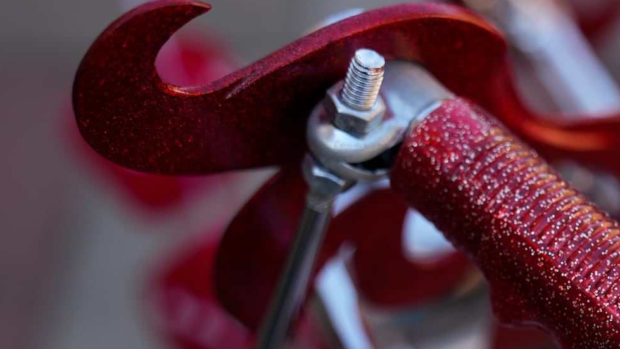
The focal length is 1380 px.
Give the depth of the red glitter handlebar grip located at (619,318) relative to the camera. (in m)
Around 0.289 m.
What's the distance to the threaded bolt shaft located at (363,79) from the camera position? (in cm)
Around 30.0 cm.
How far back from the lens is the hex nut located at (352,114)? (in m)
Around 0.308 m.
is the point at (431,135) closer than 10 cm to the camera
No.
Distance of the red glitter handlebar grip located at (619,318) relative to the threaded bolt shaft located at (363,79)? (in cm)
Around 7.6 cm.
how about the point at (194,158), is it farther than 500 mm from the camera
No.
